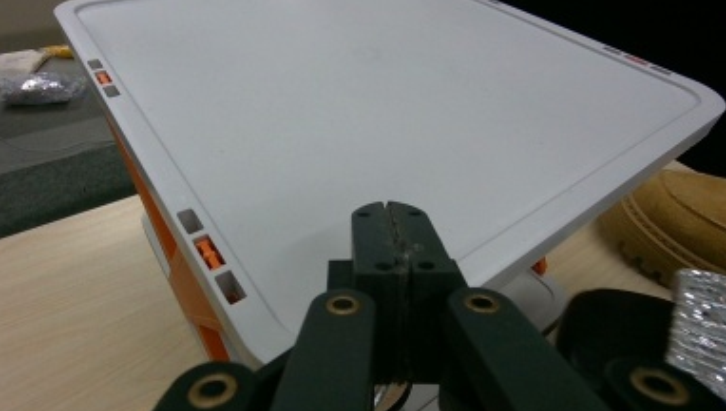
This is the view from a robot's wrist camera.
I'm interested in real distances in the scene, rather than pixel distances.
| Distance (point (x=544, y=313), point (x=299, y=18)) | 254 mm |
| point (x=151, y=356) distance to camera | 256 mm |
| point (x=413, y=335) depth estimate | 79 mm |
